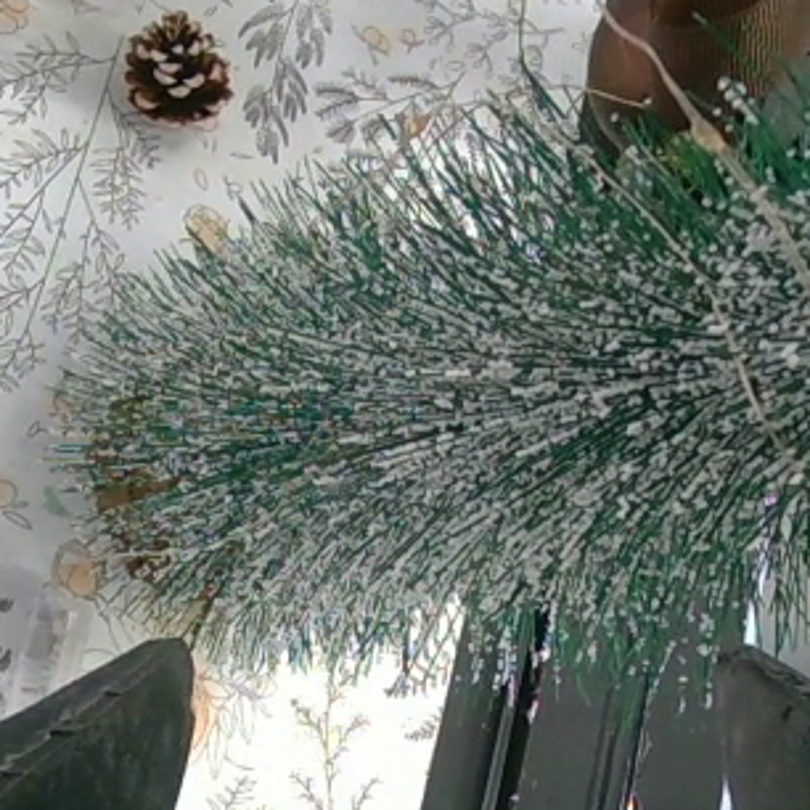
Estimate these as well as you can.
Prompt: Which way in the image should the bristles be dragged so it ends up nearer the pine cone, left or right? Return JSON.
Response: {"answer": "left"}

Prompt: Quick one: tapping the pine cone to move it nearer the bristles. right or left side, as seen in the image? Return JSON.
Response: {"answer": "left"}

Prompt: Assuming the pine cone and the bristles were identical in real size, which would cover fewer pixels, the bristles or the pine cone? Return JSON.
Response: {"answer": "the pine cone"}

